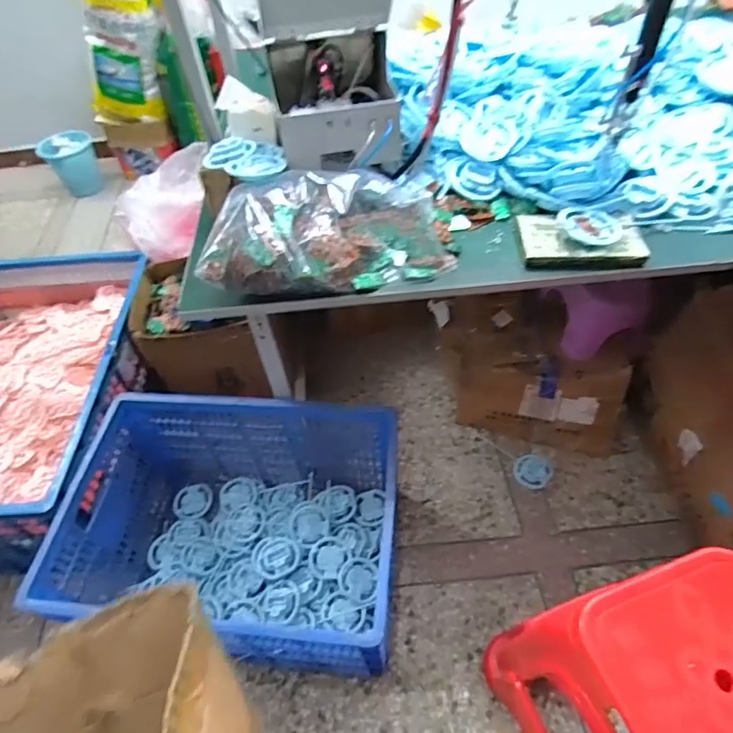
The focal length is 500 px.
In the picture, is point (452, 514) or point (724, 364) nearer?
point (724, 364)

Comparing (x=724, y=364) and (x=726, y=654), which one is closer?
(x=726, y=654)

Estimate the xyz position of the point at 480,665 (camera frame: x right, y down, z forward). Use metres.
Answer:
(0.268, 0.704, 1.180)

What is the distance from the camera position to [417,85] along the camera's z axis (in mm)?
1066

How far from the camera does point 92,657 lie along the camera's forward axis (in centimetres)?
69.0

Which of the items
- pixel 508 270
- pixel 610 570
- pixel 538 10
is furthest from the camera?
pixel 538 10

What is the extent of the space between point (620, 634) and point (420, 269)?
63.1 cm

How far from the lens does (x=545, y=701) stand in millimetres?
1116

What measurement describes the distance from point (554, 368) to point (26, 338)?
5.276 feet

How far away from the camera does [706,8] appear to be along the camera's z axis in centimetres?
158.2

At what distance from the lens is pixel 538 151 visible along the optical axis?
98.1 centimetres

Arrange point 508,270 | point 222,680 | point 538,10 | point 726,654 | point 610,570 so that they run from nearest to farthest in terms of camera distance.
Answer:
point 222,680, point 726,654, point 508,270, point 610,570, point 538,10

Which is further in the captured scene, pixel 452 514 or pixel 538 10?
pixel 538 10

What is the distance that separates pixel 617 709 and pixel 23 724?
75.2 cm

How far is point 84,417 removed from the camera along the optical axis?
115.2cm

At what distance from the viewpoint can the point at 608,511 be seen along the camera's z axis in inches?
57.01

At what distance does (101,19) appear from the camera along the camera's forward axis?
2151 millimetres

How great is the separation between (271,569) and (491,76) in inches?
49.24

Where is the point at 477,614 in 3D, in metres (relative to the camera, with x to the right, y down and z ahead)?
(0.276, 0.617, 1.246)

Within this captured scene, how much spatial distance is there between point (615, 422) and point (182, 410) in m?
1.196

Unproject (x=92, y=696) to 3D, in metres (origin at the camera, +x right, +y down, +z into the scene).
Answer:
(-0.372, 0.448, 0.679)

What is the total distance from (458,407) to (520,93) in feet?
2.908

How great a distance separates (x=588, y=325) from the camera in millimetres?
1399
